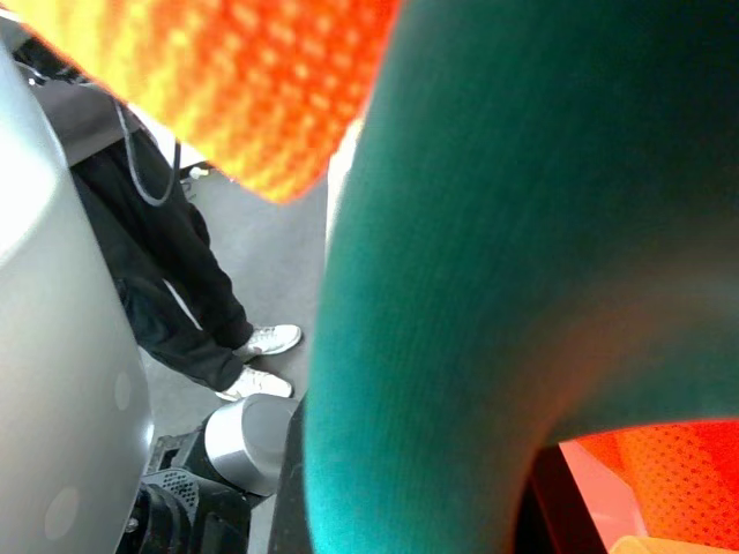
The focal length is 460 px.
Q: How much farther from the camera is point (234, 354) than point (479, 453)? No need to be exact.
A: 95 centimetres.
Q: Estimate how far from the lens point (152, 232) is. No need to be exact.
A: 85 centimetres.
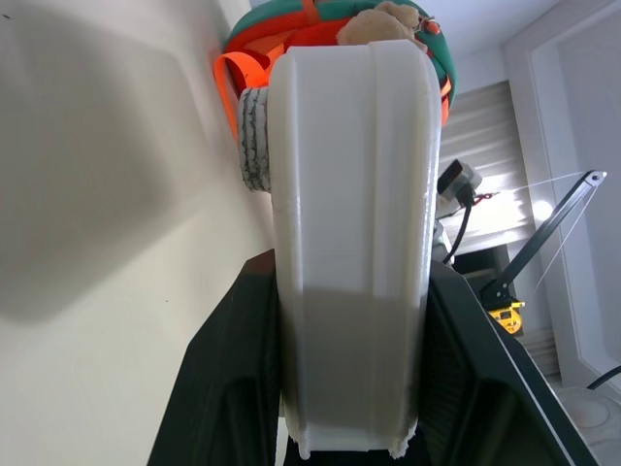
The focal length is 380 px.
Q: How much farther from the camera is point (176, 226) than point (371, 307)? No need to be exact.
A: 13 centimetres.
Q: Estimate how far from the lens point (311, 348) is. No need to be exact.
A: 7 centimetres.
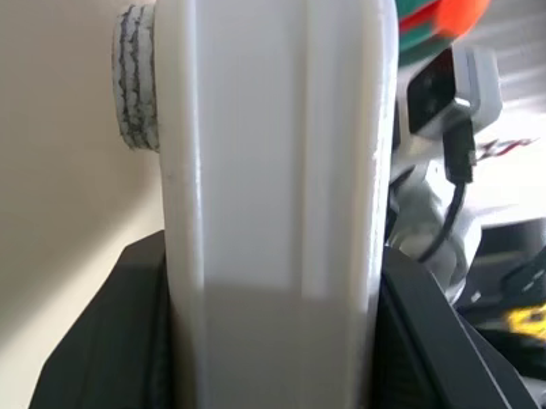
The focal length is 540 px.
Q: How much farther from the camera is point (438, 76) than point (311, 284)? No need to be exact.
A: 23 centimetres.
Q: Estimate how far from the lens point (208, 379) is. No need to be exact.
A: 7 centimetres.
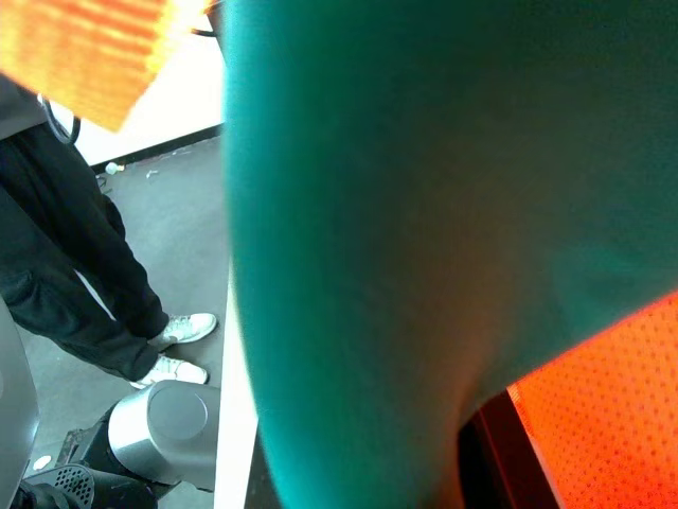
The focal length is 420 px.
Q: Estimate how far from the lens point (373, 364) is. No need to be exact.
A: 6 centimetres.
